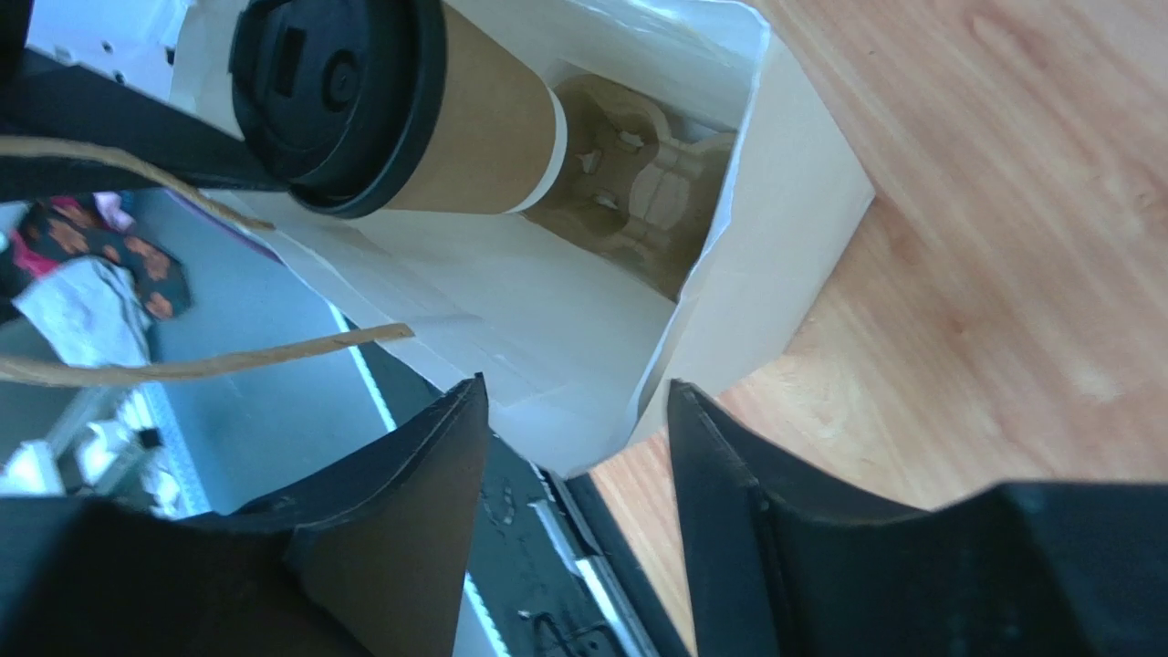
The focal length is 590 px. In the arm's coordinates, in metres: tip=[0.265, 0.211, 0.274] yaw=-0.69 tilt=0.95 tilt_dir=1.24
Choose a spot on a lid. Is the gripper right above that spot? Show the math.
Lid: pixel (338, 60)
Going straight down, the gripper lands at: (755, 346)
Gap right in the image ≈ -0.075 m
Gap up in the image ≈ 0.097 m
Image right, in the arm's axes = (cos(yaw), sin(yaw)) = (cos(-0.69), sin(-0.69)) = (0.771, -0.637)
Image up, in the arm's axes = (-sin(yaw), cos(yaw)) = (0.637, 0.771)
Move = gap right × image right + gap up × image up = -0.075 × (0.771, -0.637) + 0.097 × (0.637, 0.771) = (0.004, 0.123) m
Target = tip + move = (0.265, 0.211) + (0.004, 0.123) = (0.269, 0.334) m
Length of the move = √(0.004² + 0.123²) = 0.123 m
Lined up (within 0.02 m)? 0.123 ≥ 0.02, so no
